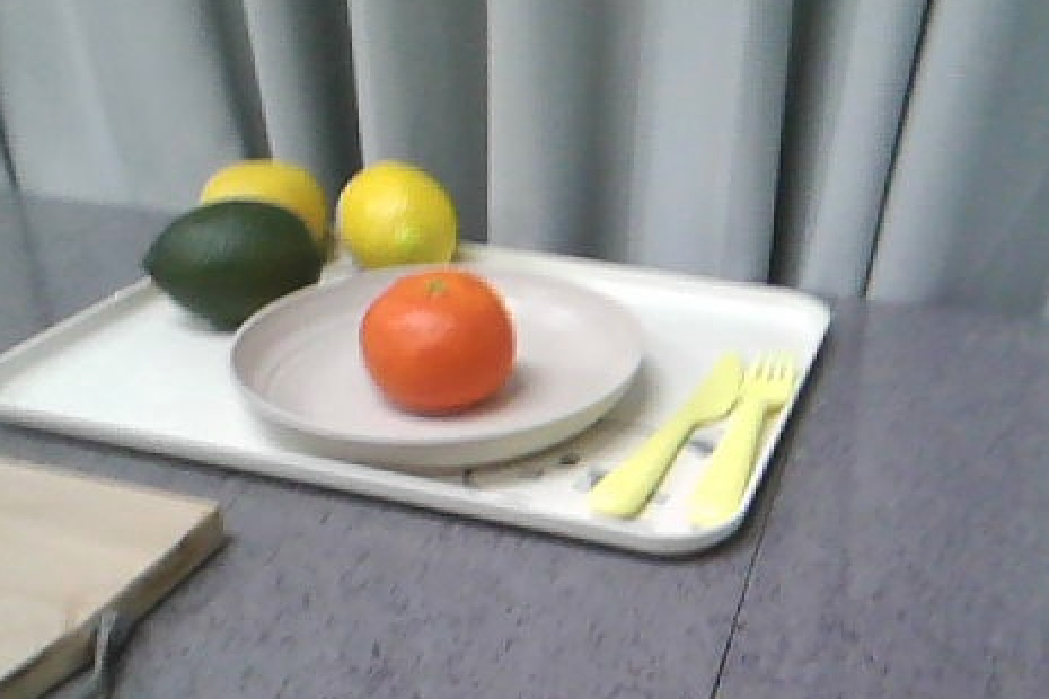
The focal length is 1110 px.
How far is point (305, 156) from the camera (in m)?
0.75
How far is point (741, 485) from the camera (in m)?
0.47
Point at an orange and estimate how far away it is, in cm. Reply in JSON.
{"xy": [438, 337], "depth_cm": 49.4}
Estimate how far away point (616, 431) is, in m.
0.52
